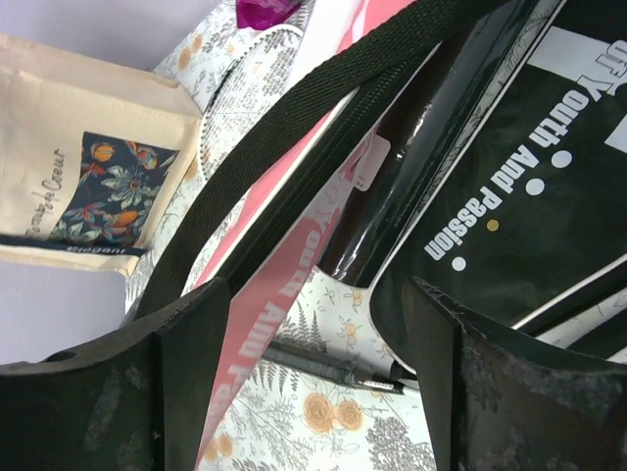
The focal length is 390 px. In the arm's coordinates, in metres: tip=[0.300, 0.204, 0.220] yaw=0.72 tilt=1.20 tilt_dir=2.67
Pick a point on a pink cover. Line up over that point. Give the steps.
Pink cover: at (260, 306)
Where the gripper would land: (489, 296)
Gap right in the picture ≈ -0.070 m
Gap up in the picture ≈ -0.005 m
Picture right, in the arm's axes = (cos(yaw), sin(yaw)) = (cos(0.72), sin(0.72)) = (0.752, 0.659)
Picture up, in the arm's axes = (-sin(yaw), cos(yaw)) = (-0.659, 0.752)
Move = gap right × picture right + gap up × picture up = -0.070 × (0.752, 0.659) + (-0.005) × (-0.659, 0.752) = (-0.049, -0.050) m
New position = tip + move = (0.300, 0.204) + (-0.049, -0.050) = (0.251, 0.154) m
Length of the move = √((-0.049)² + (-0.050)²) = 0.070 m
Lined up already (within 0.02 m)? 0.070 ≥ 0.02, so no
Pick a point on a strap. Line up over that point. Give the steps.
Strap: at (427, 22)
Where the gripper would land: (489, 296)
Gap right in the picture ≈ 0.048 m, after correcting for the viewing angle (in raw pixels, the point is left of the landing spot)
Gap up in the picture ≈ 0.099 m
Picture right, in the arm's axes = (cos(yaw), sin(yaw)) = (cos(0.72), sin(0.72)) = (0.752, 0.659)
Picture up, in the arm's axes = (-sin(yaw), cos(yaw)) = (-0.659, 0.752)
Move = gap right × picture right + gap up × picture up = 0.048 × (0.752, 0.659) + 0.099 × (-0.659, 0.752) = (-0.029, 0.106) m
New position = tip + move = (0.300, 0.204) + (-0.029, 0.106) = (0.271, 0.310) m
Length of the move = √((-0.029)² + 0.106²) = 0.110 m
Lined up already (within 0.02 m)? 0.110 ≥ 0.02, so no
